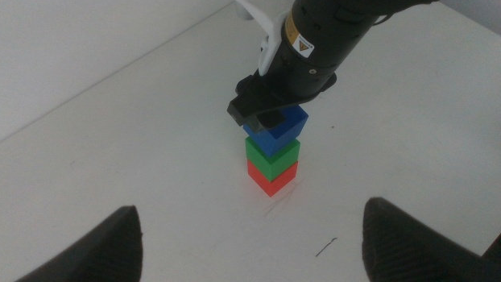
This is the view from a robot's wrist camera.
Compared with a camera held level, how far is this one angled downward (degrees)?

57

